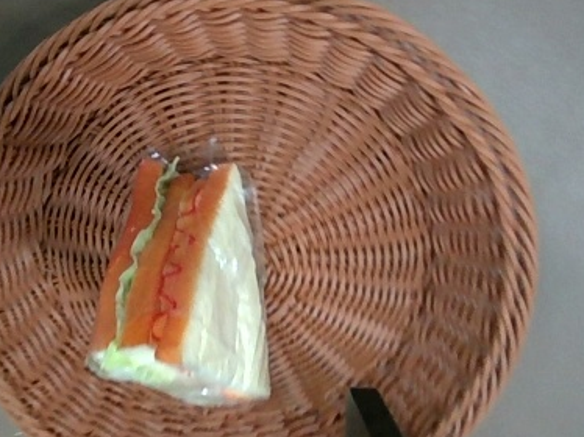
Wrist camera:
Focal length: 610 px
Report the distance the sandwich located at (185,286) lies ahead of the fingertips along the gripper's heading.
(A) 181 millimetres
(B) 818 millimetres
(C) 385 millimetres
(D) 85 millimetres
D
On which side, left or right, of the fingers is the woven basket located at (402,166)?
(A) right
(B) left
A
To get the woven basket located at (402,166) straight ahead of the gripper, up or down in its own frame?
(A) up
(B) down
A
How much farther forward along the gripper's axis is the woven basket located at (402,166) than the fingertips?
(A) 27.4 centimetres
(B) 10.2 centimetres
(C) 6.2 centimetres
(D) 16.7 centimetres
D
